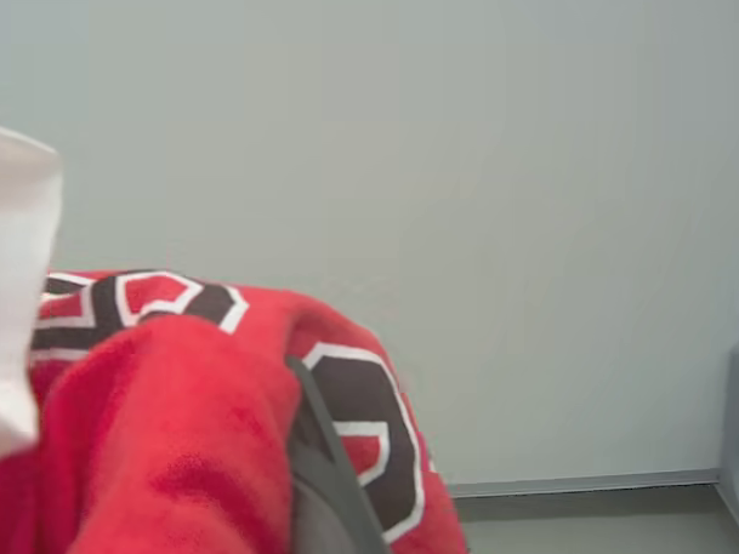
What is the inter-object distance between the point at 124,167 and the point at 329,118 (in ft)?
0.709

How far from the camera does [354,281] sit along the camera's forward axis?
2.106ft

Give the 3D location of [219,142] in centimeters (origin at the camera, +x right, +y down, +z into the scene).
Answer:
(-14.7, -13.3, 59.3)

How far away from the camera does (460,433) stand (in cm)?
70.1

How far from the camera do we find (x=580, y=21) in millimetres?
547

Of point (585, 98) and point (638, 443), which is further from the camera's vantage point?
point (638, 443)

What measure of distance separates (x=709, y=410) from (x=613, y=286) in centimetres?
17.7

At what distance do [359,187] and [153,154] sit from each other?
0.210 metres

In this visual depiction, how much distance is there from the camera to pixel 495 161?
1.942 feet

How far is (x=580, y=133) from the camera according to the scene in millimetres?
579

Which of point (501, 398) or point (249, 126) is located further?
point (501, 398)

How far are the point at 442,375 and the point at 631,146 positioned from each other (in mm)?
274

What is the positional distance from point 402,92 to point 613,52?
16.8 centimetres

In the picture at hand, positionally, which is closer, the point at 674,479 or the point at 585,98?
the point at 585,98

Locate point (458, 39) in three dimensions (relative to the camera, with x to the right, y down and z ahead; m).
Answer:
(0.069, -0.196, 0.554)

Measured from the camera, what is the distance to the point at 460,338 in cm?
65.9

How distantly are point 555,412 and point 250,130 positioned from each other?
1.432ft

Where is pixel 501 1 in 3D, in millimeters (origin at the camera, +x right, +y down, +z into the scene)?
(101, -219, 543)

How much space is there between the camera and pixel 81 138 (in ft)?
1.946

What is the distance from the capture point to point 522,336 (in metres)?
0.653

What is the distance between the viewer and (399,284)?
640mm
